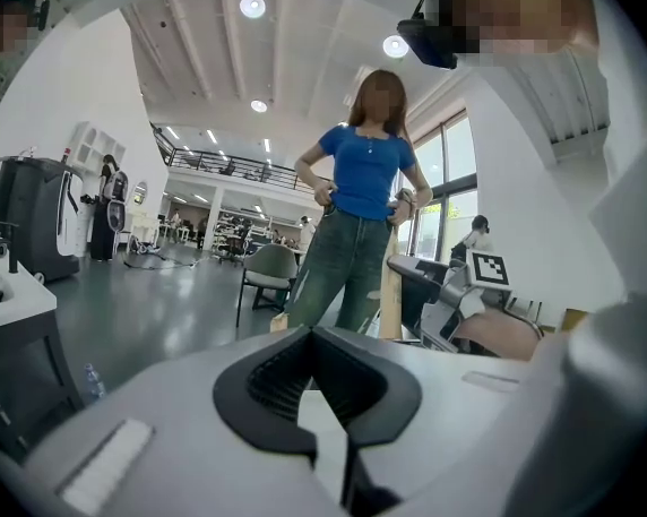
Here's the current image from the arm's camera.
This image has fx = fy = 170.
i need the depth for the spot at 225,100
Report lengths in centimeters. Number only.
439.7

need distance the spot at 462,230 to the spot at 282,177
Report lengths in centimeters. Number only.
590.6

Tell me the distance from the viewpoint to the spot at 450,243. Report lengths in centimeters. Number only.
308.8

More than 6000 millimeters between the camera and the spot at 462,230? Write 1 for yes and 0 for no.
0

